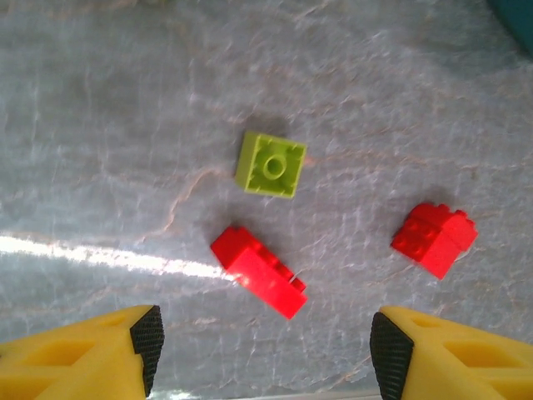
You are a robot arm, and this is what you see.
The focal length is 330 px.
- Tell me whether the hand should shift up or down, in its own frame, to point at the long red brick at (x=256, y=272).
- Down
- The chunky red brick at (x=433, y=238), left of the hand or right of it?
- Right
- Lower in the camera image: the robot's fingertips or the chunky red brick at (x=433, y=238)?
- The robot's fingertips
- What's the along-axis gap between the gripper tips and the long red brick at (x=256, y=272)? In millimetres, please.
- Approximately 84 mm
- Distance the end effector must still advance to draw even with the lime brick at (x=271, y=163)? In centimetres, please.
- Approximately 11.2 cm
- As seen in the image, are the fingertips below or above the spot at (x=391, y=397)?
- Above
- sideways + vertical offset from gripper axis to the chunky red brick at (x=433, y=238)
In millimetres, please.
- Right: 128 mm, down: 63 mm
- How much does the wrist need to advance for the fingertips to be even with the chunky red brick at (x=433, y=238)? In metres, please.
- Approximately 0.145 m
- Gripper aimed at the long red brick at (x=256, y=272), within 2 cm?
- No
